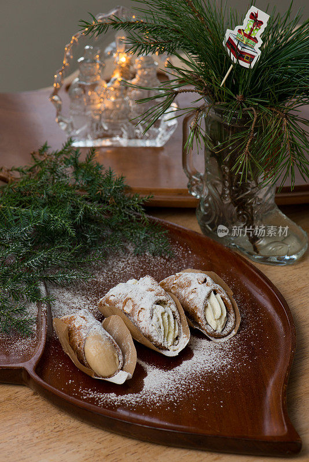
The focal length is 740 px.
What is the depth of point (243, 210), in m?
0.720
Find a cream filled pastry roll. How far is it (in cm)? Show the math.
Position in the image: (150, 312)
Opposite edges: (117, 284), (186, 343)
Size in pixels = sqrt((186 - 117)^2 + (343 - 284)^2) = 91 px
True size ≈ 7.5 cm
Depth = focal length * true size / size in pixels = 740 * 7.5 / 91 = 61.0 cm
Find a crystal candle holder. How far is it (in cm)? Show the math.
Position in the image: (111, 96)
Opposite edges: (76, 33), (136, 145)
Size in pixels = sqrt((136 - 76)^2 + (145 - 33)^2) = 127 px
True size ≈ 15.9 cm
Depth = focal length * true size / size in pixels = 740 * 15.9 / 127 = 92.6 cm
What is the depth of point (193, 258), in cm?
72.7
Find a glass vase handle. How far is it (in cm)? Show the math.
Position in the image: (189, 160)
Opposite edges: (184, 117), (197, 198)
Size in pixels = sqrt((197 - 184)^2 + (198 - 117)^2) = 82 px
True size ≈ 8.6 cm
Depth = focal length * true size / size in pixels = 740 * 8.6 / 82 = 77.6 cm
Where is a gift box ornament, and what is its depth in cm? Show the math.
Position in the image: (246, 38)
Opposite edges: (236, 62), (258, 9)
Size in pixels = sqrt((258 - 236)^2 + (62 - 9)^2) = 57 px
True size ≈ 4.9 cm
Depth = focal length * true size / size in pixels = 740 * 4.9 / 57 = 63.6 cm
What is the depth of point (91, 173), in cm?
78.6
